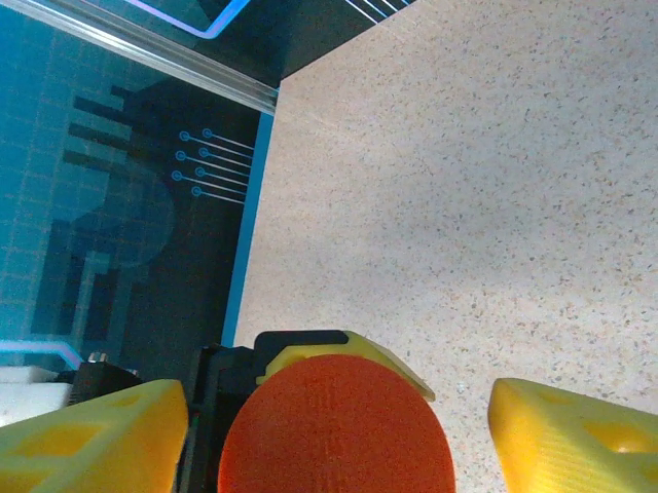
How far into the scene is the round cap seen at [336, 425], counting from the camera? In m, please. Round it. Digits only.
0.08

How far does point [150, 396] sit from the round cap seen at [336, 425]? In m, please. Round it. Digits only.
0.04

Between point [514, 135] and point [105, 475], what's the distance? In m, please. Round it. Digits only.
0.37

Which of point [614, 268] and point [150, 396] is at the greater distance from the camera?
point [614, 268]

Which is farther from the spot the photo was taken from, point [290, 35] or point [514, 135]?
point [290, 35]

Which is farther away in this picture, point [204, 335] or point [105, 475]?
point [204, 335]

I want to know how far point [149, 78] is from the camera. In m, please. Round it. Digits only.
0.68

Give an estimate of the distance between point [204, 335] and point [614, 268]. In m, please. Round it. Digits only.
0.66

